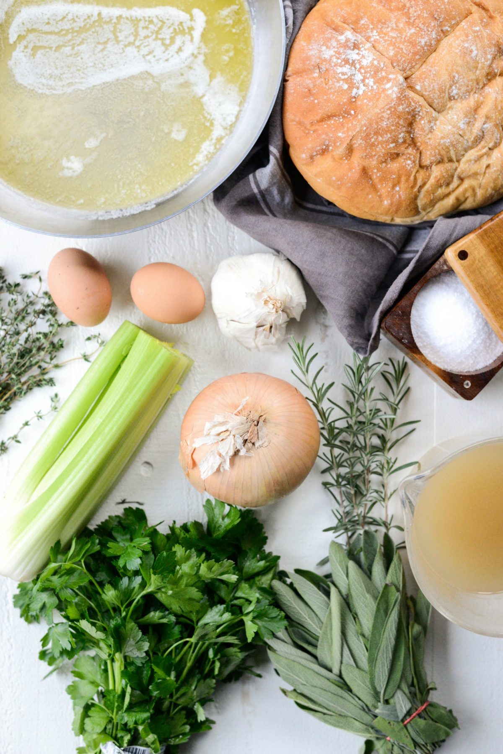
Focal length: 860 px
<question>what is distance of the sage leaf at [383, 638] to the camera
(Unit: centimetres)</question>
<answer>Roughly 60.1 centimetres from the viewpoint.</answer>
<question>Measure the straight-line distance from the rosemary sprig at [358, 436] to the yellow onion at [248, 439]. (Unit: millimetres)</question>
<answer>115 millimetres</answer>
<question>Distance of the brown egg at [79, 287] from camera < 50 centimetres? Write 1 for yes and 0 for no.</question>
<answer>0</answer>
